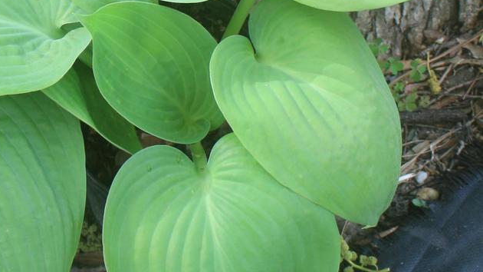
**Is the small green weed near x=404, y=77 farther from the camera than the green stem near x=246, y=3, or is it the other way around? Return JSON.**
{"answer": "small green weed"}

